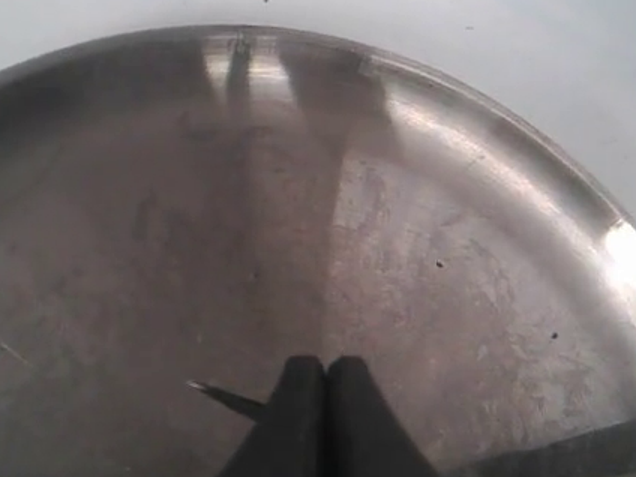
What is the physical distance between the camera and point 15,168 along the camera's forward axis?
176 millimetres

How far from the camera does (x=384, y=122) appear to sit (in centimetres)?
21.8

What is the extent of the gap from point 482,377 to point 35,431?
4.55 inches

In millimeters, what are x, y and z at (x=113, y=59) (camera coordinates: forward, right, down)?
(192, -53, -47)

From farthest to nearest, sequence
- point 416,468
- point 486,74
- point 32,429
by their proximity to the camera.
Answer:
1. point 486,74
2. point 32,429
3. point 416,468

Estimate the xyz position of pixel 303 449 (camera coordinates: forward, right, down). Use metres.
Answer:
(0.088, -0.002, 0.025)

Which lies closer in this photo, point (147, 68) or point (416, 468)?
point (416, 468)

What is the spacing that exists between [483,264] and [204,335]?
0.086 meters

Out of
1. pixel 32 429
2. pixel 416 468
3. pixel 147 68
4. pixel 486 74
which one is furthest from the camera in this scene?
pixel 486 74

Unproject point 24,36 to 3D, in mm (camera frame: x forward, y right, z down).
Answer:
(194, -77, -53)

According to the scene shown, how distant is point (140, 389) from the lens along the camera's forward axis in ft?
0.574

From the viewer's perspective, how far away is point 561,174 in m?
0.228

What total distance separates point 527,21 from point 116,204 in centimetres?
16.1

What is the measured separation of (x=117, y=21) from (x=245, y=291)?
83 mm

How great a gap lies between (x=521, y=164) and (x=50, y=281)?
5.50 inches

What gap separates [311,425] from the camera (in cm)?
9.3

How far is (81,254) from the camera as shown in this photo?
17.9cm

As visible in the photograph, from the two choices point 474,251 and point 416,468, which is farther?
point 474,251

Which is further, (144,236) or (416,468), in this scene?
(144,236)

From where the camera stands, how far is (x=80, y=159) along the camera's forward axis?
0.601ft

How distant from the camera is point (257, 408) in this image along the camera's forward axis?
0.598 ft

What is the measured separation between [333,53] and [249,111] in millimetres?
33

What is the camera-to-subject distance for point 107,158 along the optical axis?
0.186 meters
